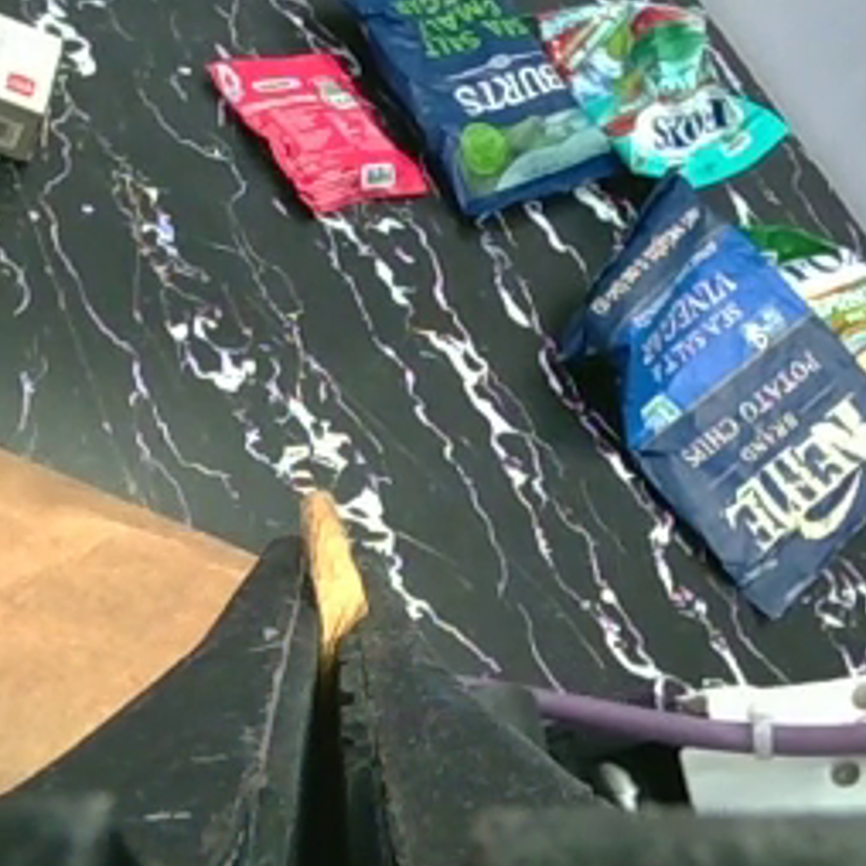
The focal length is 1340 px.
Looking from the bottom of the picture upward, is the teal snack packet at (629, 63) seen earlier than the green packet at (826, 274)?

no

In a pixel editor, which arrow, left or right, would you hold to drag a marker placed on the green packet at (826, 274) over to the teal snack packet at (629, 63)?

left

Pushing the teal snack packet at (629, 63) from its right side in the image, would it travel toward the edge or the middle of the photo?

the middle

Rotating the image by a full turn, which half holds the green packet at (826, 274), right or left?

right

